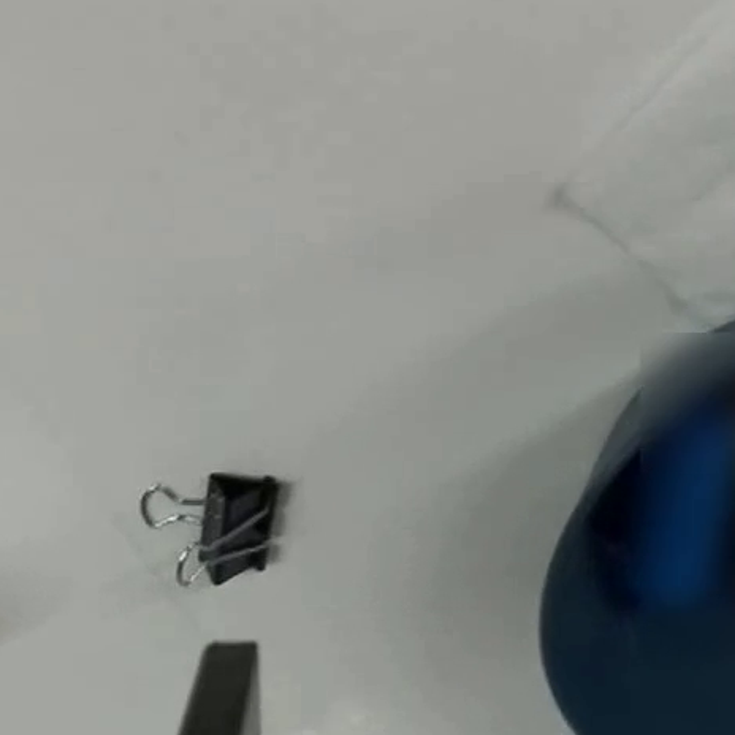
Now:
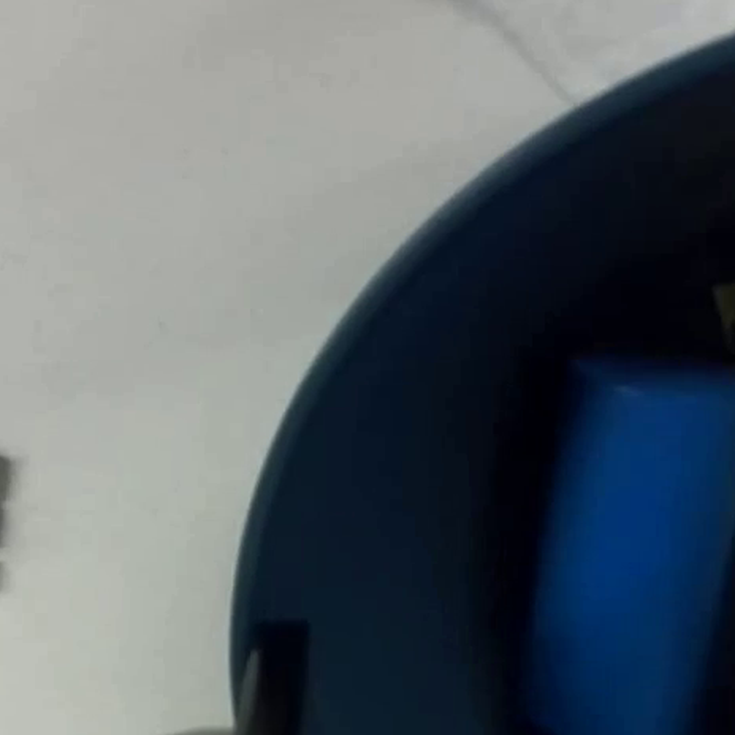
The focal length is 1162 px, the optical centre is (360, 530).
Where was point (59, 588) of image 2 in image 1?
[320, 554]
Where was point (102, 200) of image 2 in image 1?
[361, 324]
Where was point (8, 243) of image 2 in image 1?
[293, 356]
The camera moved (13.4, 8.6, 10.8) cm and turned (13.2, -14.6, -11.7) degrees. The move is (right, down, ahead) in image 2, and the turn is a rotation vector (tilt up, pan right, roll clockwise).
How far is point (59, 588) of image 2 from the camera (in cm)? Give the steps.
Same point in image 1: (320, 554)
Lens distortion: small
Corrected for the turn = (320, 554) rotated by (-13.2, 14.6, 11.7) degrees = (590, 854)
Shift in x = 590 - 59 = 531 px
Pixels from centre = 590 - 360 = 230 px
Depth = (focal length × move right - pixels from centre × move ahead) / shift = (1162 × 13.4 - 230 × 10.8) / 531 = (15570.8 - 2484) / 531 = 13086.8 / 531 = 24.6 cm
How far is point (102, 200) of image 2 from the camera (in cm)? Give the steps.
Same point in image 1: (361, 324)
Lens distortion: small
Corrected for the turn = (361, 324) rotated by (-13.2, 14.6, 11.7) degrees = (677, 627)
Shift in x = 677 - 102 = 575 px
Pixels from centre = 677 - 360 = 317 px
Depth = (focal length × move right - pixels from centre × move ahead) / shift = (1162 × 13.4 - 317 × 10.8) / 575 = (15570.8 - 3423.6) / 575 = 12147.2 / 575 = 21.1 cm
